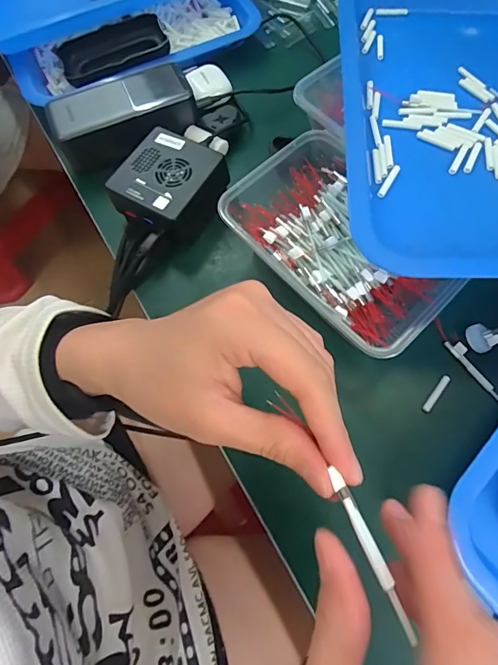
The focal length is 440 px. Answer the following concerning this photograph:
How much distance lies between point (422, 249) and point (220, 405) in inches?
6.12

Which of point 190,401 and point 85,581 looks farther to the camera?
point 85,581

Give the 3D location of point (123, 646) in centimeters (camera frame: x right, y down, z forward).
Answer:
(-8.9, 22.3, 37.5)

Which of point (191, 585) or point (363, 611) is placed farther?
point (191, 585)

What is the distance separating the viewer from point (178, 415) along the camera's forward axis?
7.60 inches

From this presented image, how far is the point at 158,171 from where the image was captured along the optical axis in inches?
13.79

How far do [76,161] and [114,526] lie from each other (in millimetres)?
321

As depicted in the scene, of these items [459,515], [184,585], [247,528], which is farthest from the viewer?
[247,528]

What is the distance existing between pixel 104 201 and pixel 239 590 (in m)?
0.43

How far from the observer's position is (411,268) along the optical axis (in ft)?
0.81

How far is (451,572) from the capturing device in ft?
0.51

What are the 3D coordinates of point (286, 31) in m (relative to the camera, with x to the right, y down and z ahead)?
(0.042, -0.342, 0.444)

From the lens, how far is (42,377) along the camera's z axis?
0.800 feet

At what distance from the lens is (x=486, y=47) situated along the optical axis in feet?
1.17

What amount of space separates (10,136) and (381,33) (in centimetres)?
65.3

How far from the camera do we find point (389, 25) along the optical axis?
0.36 meters

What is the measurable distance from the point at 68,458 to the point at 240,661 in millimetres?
256

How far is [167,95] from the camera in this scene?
1.231ft

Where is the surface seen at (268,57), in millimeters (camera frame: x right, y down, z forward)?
(22, -314, 451)

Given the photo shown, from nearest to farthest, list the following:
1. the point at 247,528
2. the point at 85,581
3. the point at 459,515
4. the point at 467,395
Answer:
the point at 459,515
the point at 467,395
the point at 85,581
the point at 247,528

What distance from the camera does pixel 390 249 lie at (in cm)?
25.5

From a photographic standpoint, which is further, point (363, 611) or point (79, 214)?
point (79, 214)

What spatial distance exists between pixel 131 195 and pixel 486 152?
0.915ft
